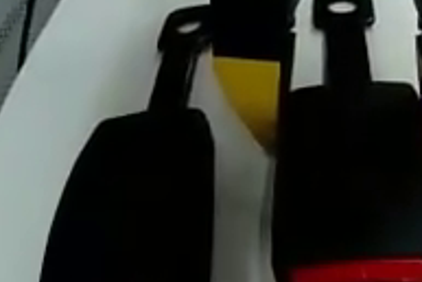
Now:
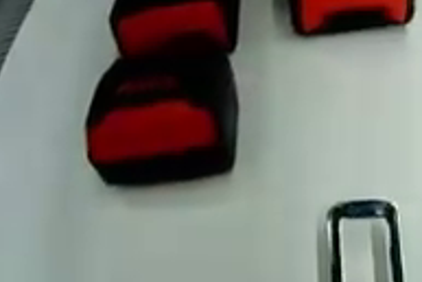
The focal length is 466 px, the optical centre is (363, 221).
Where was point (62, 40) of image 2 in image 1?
[12, 225]
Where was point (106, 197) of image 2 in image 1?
out of view
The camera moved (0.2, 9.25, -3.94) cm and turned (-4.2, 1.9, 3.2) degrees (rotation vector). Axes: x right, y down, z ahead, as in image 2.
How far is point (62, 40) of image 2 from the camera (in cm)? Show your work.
Same point in image 1: (12, 225)
Lens distortion: too large to triangulate
Depth ~ 19.0 cm
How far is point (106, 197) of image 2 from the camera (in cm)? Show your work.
Same point in image 1: out of view, so can't triangulate
Depth ~ 15.6 cm
